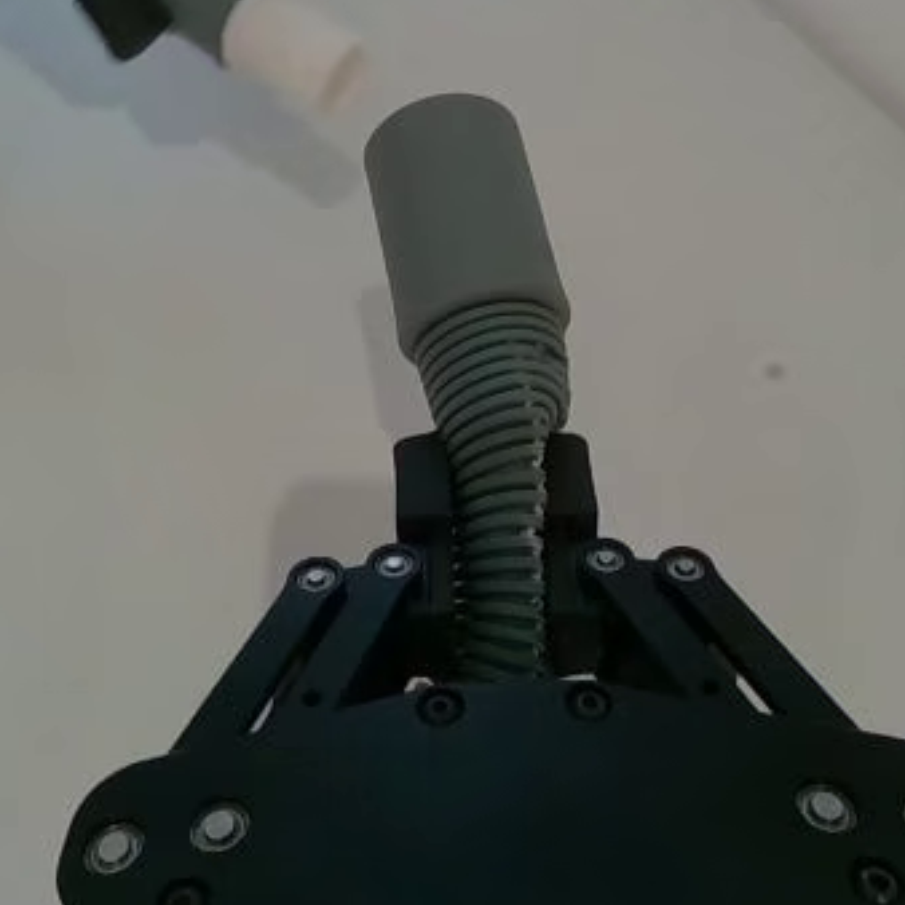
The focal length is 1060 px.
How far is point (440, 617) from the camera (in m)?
0.151
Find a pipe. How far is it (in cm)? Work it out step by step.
Pixel: (499, 408)
Edge pixels: (427, 395), (567, 371)
Size in pixels = √((567 - 427)² + (395 - 371)²) = 142 px
True size ≈ 2.3 cm
Distance = focal length · true size / size in pixels = 1060 · 2.3 / 142 = 17.2 cm
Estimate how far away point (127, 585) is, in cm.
25.1
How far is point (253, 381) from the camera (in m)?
0.293
